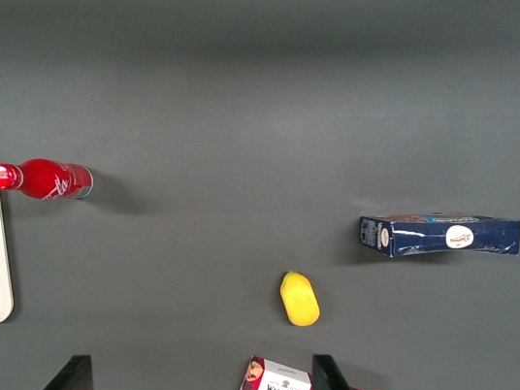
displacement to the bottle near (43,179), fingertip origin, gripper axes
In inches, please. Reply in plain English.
7.8 inches to the left, 3.1 inches up and 11.2 inches forward in the gripper frame.
